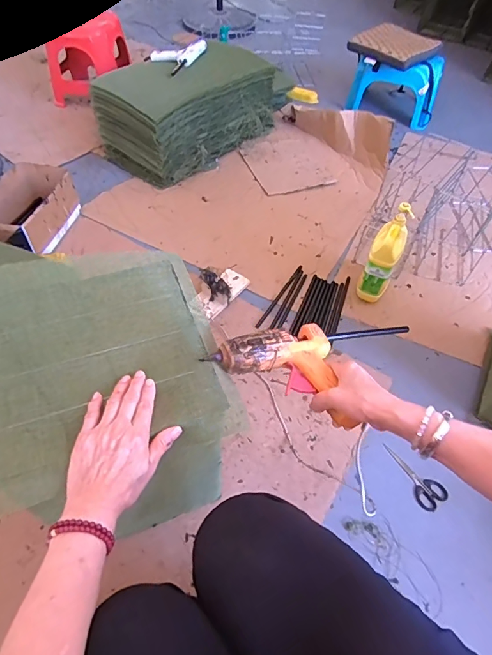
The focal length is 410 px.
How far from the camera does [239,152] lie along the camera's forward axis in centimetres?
156.6

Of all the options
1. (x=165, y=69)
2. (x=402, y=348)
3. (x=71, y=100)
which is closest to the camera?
(x=402, y=348)

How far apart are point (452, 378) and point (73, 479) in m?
0.899

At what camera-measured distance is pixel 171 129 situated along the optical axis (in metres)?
1.319

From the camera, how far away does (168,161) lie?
1374 mm

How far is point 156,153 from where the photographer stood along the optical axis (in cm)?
134.1

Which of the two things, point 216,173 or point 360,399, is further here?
point 216,173

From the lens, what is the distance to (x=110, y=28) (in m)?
1.606

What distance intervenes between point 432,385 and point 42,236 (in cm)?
109.6

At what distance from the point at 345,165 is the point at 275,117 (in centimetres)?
40.1

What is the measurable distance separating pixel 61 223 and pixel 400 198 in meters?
1.059

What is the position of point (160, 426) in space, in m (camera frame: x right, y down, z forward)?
(-0.098, 0.114, 0.477)

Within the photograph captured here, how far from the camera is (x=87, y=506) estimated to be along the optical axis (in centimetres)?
40.2

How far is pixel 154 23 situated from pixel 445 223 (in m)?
2.006

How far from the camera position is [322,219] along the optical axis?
4.427 feet

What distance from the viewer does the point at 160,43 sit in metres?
2.211

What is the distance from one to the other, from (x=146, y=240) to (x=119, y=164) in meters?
0.417

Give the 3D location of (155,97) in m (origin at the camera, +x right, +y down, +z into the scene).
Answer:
(-0.304, -0.775, 1.393)

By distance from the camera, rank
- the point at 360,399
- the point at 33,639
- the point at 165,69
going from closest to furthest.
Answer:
the point at 33,639
the point at 360,399
the point at 165,69

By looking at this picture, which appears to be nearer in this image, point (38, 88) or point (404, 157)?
point (404, 157)

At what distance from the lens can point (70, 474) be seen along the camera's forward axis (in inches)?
17.09

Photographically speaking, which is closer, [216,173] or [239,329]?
[239,329]

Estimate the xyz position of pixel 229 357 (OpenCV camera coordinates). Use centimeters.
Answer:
(-2.1, 3.8, 52.7)
